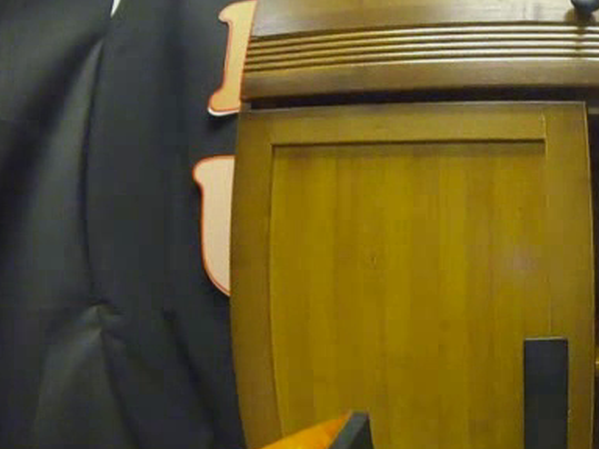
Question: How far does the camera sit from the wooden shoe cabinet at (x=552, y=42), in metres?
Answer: 0.321 meters

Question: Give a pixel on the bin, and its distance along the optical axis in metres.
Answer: This photo doesn't show any bin.

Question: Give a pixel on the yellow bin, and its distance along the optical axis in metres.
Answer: I can't spot any yellow bin.

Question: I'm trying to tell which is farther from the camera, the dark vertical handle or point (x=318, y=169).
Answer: point (x=318, y=169)

